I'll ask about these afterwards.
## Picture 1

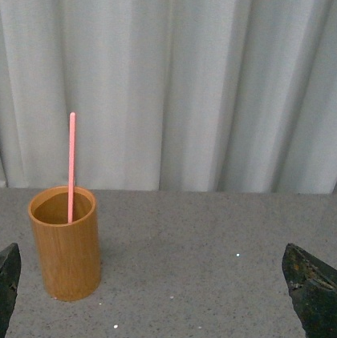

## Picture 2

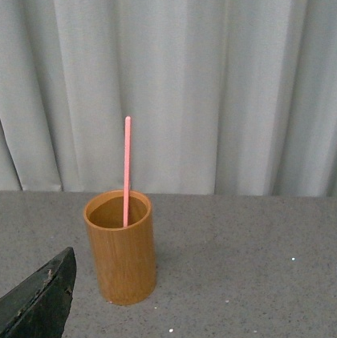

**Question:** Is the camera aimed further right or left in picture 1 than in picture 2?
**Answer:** Right.

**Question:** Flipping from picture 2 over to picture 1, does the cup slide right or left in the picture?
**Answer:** Left.

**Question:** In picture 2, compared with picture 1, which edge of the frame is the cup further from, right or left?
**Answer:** Left.

